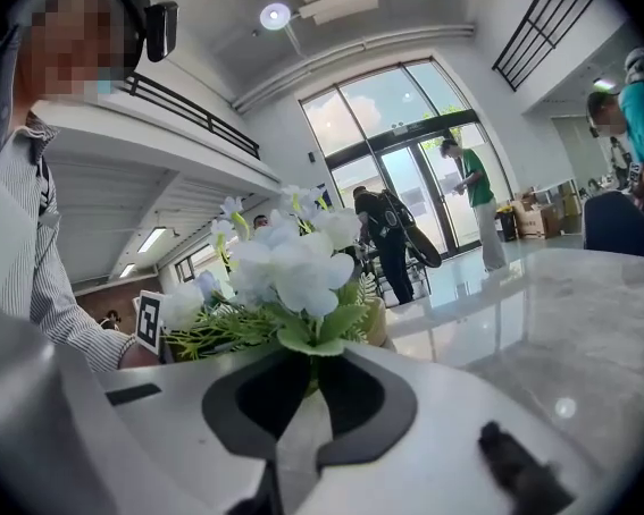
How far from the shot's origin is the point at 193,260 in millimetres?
4860

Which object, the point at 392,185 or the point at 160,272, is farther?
the point at 160,272

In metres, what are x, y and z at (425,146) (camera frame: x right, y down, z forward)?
(2.217, -2.329, 2.970)

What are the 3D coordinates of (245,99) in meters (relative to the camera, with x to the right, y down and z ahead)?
(-1.804, -3.850, 3.022)

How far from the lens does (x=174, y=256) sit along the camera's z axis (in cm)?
468.4

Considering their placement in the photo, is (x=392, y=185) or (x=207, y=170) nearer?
(x=207, y=170)

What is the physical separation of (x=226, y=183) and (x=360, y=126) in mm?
3046

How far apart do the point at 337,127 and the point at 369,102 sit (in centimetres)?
103.1

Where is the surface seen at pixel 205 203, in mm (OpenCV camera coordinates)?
(-2449, -1132, 3070)

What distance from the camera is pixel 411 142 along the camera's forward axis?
3002mm

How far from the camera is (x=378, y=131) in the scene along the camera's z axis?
313.7 cm

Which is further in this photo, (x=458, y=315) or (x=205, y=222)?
(x=205, y=222)

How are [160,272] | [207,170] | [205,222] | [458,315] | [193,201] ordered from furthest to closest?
[160,272]
[205,222]
[193,201]
[207,170]
[458,315]

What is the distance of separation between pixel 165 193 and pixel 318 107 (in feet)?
12.403

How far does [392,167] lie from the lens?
3.207m

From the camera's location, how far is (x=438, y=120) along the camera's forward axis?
272.9cm

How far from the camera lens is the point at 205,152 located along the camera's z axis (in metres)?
1.705

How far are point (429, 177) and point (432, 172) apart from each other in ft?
0.382

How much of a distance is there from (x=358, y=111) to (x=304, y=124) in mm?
1264

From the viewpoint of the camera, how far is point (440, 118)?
2711 mm

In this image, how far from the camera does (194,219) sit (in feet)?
11.533

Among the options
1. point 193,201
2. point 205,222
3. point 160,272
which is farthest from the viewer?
point 160,272

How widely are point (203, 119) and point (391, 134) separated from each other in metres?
3.579
